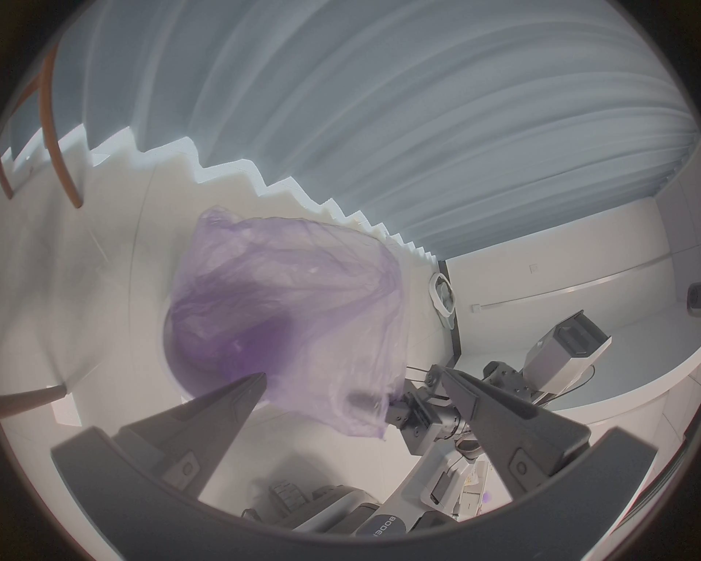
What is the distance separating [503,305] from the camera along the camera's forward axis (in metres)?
1.496

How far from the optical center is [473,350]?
5.470ft

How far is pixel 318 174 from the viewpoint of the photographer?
608 millimetres

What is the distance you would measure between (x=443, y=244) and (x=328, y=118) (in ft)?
4.344

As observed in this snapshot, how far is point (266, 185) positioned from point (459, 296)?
189.7 centimetres

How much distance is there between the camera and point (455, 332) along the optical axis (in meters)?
1.773

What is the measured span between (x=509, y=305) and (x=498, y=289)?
19.3 centimetres

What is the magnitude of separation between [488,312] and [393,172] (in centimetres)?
168.3

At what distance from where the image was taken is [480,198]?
30.97 inches

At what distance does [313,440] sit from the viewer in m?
0.518

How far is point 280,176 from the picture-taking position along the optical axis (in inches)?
23.42

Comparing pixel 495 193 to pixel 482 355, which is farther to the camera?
pixel 482 355

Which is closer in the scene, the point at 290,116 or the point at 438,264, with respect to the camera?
the point at 290,116

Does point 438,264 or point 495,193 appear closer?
point 495,193

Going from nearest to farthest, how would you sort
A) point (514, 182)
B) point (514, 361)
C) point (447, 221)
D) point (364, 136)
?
point (364, 136)
point (514, 182)
point (447, 221)
point (514, 361)

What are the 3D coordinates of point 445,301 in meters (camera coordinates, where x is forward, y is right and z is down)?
(1.676, 0.902, 0.197)

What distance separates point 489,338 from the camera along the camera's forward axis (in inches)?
61.93

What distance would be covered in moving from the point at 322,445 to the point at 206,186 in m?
0.939

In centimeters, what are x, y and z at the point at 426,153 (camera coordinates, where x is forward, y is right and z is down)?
(54.0, 25.9, -43.0)

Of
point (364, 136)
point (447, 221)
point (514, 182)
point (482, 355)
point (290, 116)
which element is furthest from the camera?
point (482, 355)

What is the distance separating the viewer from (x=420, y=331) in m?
1.285

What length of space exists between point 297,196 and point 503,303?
1.936m

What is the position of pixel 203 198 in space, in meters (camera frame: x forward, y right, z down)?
(0.447, -0.437, -0.244)
